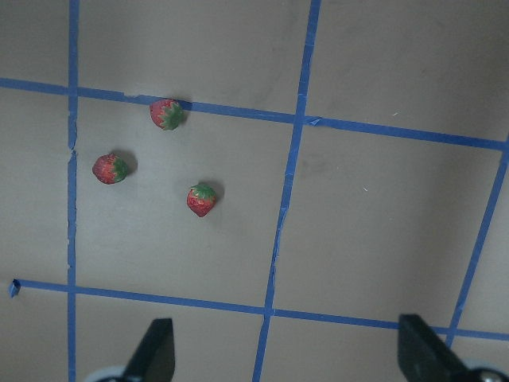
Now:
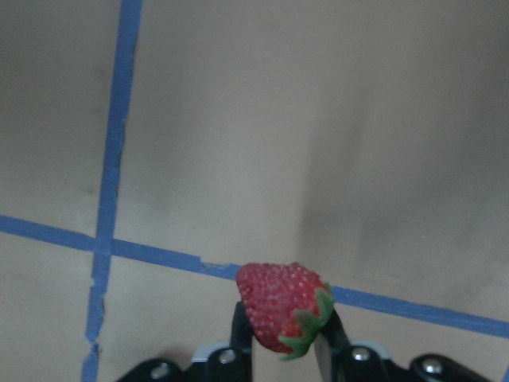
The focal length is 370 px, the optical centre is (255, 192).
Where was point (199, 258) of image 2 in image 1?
[123, 93]
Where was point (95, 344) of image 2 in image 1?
[74, 151]
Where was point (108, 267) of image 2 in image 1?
[77, 103]
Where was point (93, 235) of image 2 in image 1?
[66, 86]
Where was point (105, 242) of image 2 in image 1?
[73, 89]
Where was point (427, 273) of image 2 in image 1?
[239, 89]
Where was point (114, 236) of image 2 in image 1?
[78, 85]
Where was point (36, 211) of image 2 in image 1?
[36, 75]
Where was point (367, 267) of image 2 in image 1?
[209, 89]
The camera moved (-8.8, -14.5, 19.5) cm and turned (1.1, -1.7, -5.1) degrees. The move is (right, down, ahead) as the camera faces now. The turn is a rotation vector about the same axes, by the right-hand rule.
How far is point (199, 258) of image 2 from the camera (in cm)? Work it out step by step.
Same point in image 1: (123, 93)
Lens distortion: small
Corrected for the turn = (123, 93) rotated by (-1.1, 1.7, 5.1) degrees = (145, 91)
Disparity in y = 91 − 258 = -167 px
Pixels from centre = 91 − 192 = -101 px
Depth = (focal length × move down − pixels from centre × move ahead) ÷ disparity = (370 × (-14.5) − (-101) × 19.5) ÷ (-167) = (-5365 − (-1969.5)) ÷ (-167) = -3395.5 ÷ (-167) = 20.3 cm
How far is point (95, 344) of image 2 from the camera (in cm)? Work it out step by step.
Same point in image 1: (74, 151)
Lens distortion: small
Corrected for the turn = (74, 151) rotated by (-1.1, 1.7, 5.1) degrees = (92, 144)
Disparity in y = 144 − 344 = -200 px
Pixels from centre = 144 − 192 = -48 px
Depth = (focal length × move down − pixels from centre × move ahead) ÷ disparity = (370 × (-14.5) − (-48) × 19.5) ÷ (-200) = (-5365 − (-936)) ÷ (-200) = -4429 ÷ (-200) = 22.1 cm
